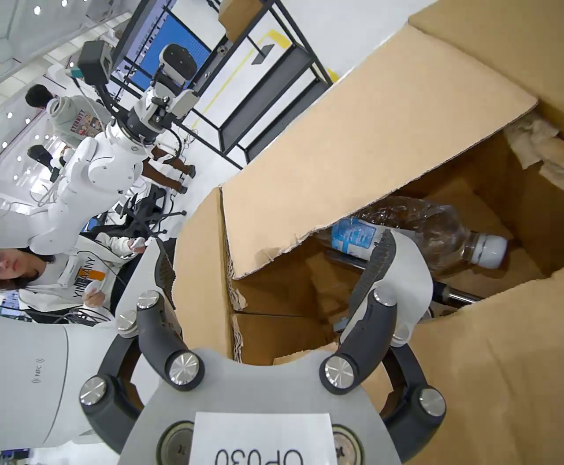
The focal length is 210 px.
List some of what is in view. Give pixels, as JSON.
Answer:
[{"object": "metal rod", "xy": [456, 296]}, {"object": "clear plastic bottle", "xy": [423, 238]}]

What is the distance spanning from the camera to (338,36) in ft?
5.04

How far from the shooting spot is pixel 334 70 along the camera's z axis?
145.1 cm

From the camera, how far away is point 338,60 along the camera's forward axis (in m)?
1.45

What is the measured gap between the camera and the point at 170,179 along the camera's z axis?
2499mm

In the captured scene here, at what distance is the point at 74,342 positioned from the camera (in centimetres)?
40.2

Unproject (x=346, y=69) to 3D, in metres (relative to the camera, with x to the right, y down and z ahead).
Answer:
(0.545, -1.084, 1.356)

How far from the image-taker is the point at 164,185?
248.0cm

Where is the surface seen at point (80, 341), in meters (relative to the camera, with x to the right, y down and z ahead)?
(-0.371, 0.225, 0.411)

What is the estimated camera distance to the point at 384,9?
4.121 feet

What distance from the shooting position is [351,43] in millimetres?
1402
